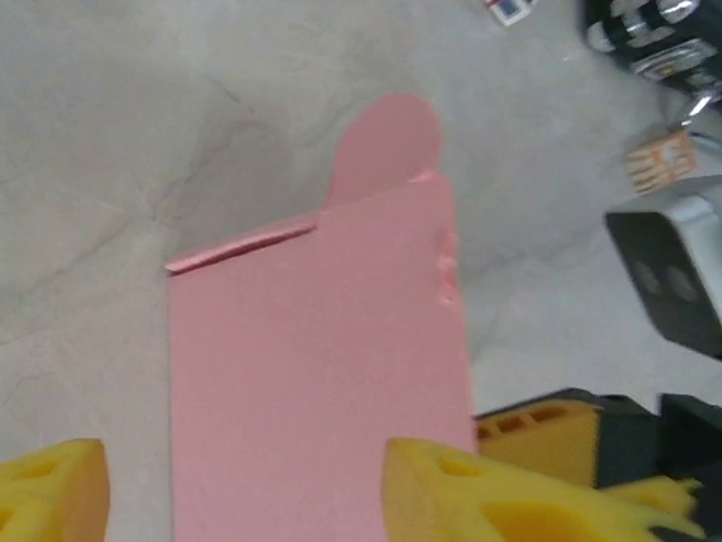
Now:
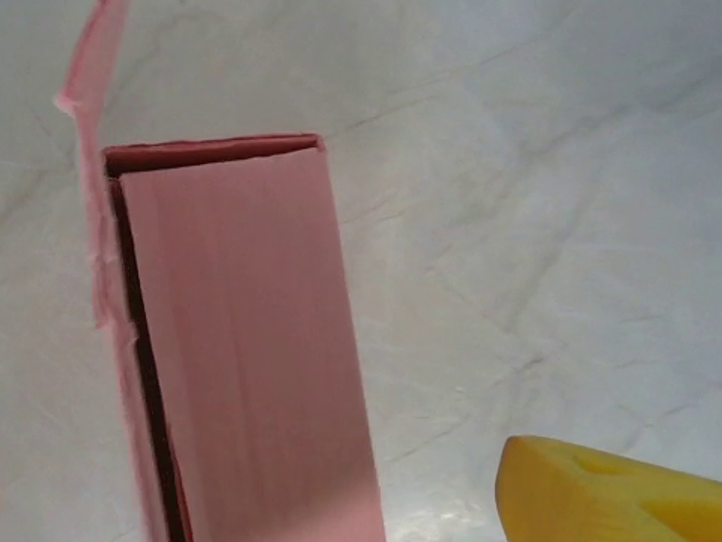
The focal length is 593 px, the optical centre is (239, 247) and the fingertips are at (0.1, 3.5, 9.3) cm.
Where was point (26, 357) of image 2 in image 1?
[93, 376]
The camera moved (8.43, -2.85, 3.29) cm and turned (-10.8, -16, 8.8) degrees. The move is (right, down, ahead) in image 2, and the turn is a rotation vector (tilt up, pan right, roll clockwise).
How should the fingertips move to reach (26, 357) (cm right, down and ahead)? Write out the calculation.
In image 1: (93, 376)
Lens distortion: small
Without the rotation = (93, 376) rotated by (10.8, 16, -8.8) degrees = (275, 268)
Disparity in x = 275 − 26 = 249 px
Pixels from centre = 275 − 239 = 36 px
Depth = (focal length × move right − pixels from centre × move ahead) / disparity = (593 × 8.43 − 36 × 3.29) / 249 = (4998.99 − 118.44) / 249 = 4880.55 / 249 = 19.6 cm
Right of the camera = (x − centre x) × depth / focal length = (26 − 239) × 19.6 / 593 = -7.0 cm
Down from the camera = (y − centre y) × depth / focal length = (357 − 247) × 19.6 / 593 = 3.6 cm
From the fingertips = (right, down, depth) − fingertips = (-7.0, 3.6, 19.6) − (0.1, 3.5, 9.3) = (-7.1, 0.1, 10.3) cm
Would the fingertips close on that exact spot? no
